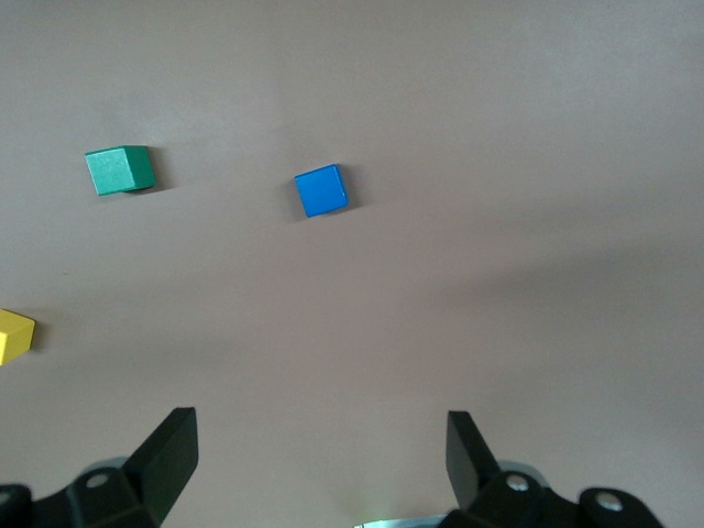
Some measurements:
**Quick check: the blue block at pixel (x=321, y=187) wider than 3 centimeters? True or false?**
true

